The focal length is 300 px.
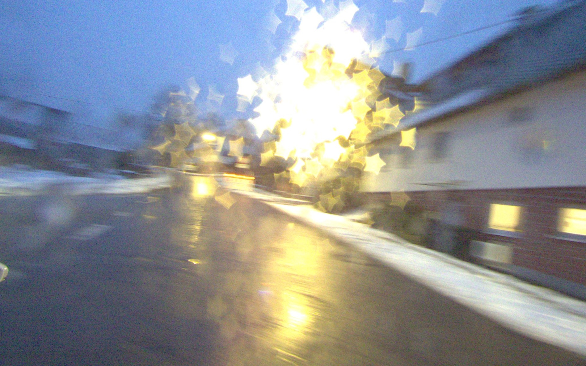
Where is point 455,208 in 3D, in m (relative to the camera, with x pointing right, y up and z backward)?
(5.60, -0.83, -10.44)

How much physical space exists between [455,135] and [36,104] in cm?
5916

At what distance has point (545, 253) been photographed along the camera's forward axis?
23.2 feet

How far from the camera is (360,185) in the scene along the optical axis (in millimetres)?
15451

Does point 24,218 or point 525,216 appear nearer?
point 24,218

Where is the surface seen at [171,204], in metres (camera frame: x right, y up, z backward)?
(-4.74, -0.82, -11.95)

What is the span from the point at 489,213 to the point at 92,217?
35.4 feet

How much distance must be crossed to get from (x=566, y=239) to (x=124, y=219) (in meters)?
10.5

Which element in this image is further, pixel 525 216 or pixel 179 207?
pixel 179 207

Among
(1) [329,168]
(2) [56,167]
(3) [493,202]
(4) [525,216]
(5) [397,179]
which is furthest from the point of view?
(2) [56,167]

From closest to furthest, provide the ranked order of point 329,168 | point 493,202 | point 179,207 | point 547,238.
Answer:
1. point 547,238
2. point 493,202
3. point 179,207
4. point 329,168

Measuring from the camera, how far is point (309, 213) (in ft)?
48.2

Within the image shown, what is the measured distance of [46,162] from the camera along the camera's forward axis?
2766cm

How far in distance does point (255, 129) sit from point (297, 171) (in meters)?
5.07

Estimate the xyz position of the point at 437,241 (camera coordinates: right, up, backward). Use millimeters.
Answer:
(5121, -2011, -10732)

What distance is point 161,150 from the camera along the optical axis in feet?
83.2

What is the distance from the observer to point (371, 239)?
9.18 meters

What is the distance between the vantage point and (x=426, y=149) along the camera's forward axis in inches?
472

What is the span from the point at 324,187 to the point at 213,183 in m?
12.4

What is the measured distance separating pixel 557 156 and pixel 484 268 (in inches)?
123

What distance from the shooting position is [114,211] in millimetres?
8935

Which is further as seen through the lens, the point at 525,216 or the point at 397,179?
the point at 397,179

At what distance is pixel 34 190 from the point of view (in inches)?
450
